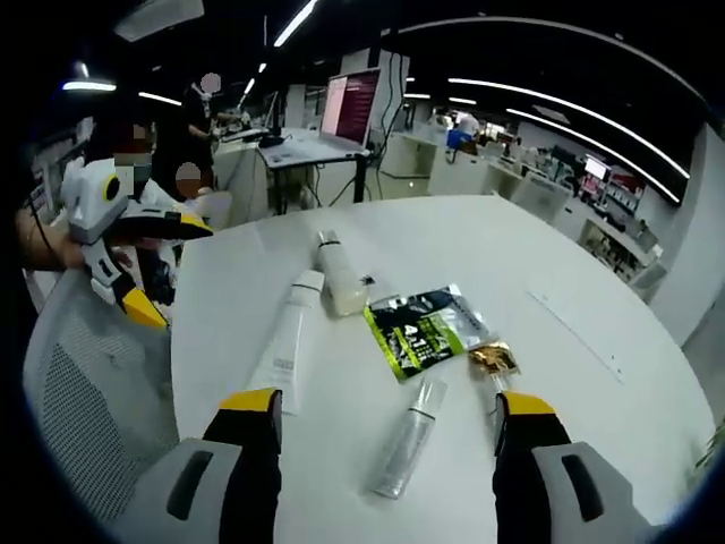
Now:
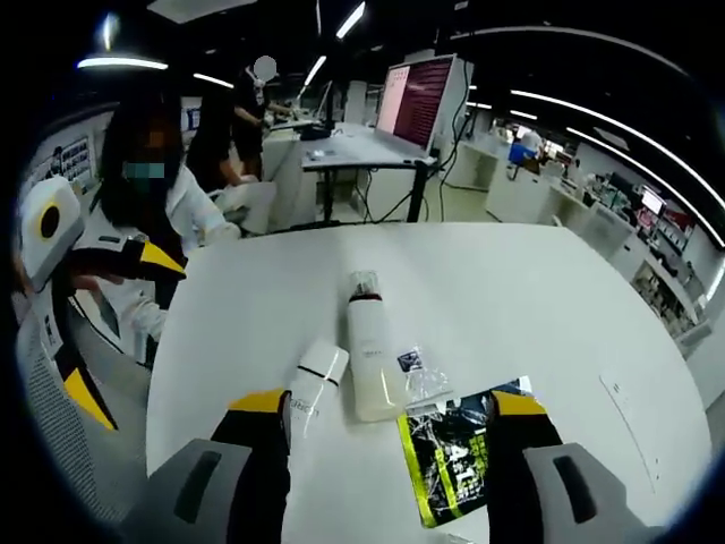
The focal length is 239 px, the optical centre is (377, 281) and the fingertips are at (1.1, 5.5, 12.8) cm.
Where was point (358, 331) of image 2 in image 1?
[330, 260]
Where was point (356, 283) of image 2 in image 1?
[322, 237]
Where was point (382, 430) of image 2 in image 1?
[354, 320]
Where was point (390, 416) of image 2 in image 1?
[359, 309]
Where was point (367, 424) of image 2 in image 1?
[343, 316]
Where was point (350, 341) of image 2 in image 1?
[324, 269]
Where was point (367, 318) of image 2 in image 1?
[335, 253]
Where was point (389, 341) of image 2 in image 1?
[350, 263]
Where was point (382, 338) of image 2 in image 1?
[348, 263]
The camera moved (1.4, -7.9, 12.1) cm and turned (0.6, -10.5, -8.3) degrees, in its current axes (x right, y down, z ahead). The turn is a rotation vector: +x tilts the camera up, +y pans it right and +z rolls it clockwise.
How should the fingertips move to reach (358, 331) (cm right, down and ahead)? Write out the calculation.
Match in image 1: (330, 260)
Lens distortion: small
Without the rotation = (330, 260) rotated by (-0.6, 10.5, 8.3) degrees = (378, 260)
Parallax in y = 260 − 331 = -71 px
Pixels from centre = 260 − 281 = -21 px
Depth = (focal length × move down − pixels from centre × move ahead) / parallax = (239 × (-7.9) − (-21) × 12.1) / (-71) = (-1888.1 − (-254.1)) / (-71) = -1634 / (-71) = 23.0 cm
Right of the camera ≈ -1.9 cm
Down from the camera ≈ 5.0 cm
From the fingertips = (right, down, depth) − fingertips = (-1.9, 5.0, 23.0) − (1.1, 5.5, 12.8) = (-3.0, -0.5, 10.2) cm
Between the fingers? no
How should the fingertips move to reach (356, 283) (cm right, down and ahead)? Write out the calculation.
Match in image 1: (322, 237)
Lens distortion: small
Without the rotation = (322, 237) rotated by (-0.6, 10.5, 8.3) degrees = (373, 236)
Parallax in y = 236 − 283 = -47 px
Pixels from centre = 236 − 281 = -45 px
Depth = (focal length × move down − pixels from centre × move ahead) / parallax = (239 × (-7.9) − (-45) × 12.1) / (-47) = (-1888.1 − (-544.5)) / (-47) = -1343.6 / (-47) = 28.6 cm
Right of the camera = (x − centre x) × depth / focal length = (356 − 377) × 28.6 / 239 = -2.5 cm
Down from the camera = (y − centre y) × depth / focal length = (283 − 281) × 28.6 / 239 = 0.2 cm
From the fingertips = (right, down, depth) − fingertips = (-2.5, 0.2, 28.6) − (1.1, 5.5, 12.8) = (-3.6, -5.3, 15.8) cm
Between the fingers? no
